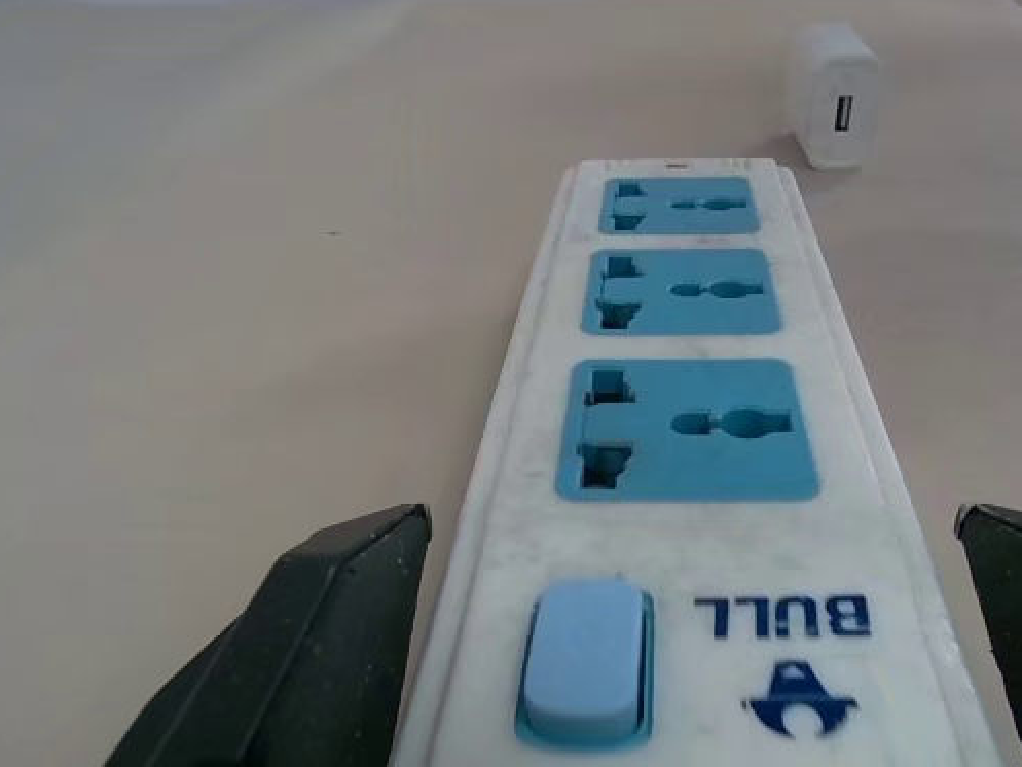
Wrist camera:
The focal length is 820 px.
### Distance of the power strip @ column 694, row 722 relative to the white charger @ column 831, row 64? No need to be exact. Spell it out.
Twenty-five centimetres.

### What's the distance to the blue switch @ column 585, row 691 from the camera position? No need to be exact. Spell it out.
Seven centimetres.

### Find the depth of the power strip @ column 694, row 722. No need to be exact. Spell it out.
Seven centimetres.

